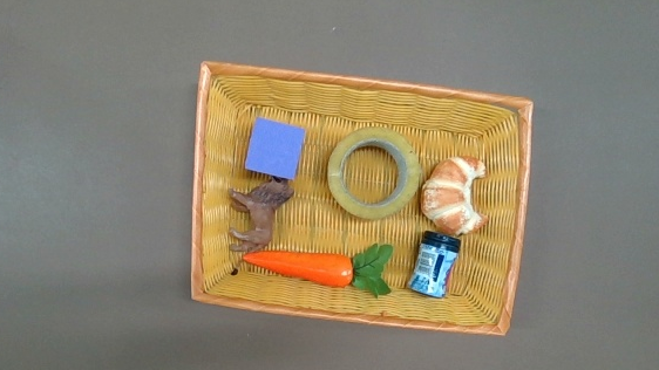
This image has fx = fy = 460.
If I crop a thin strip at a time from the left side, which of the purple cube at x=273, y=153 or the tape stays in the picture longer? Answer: the tape
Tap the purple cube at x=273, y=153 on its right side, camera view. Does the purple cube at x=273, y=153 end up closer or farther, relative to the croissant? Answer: farther
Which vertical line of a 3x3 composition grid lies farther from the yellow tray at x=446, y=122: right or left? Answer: left
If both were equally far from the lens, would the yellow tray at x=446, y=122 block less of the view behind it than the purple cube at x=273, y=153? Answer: no
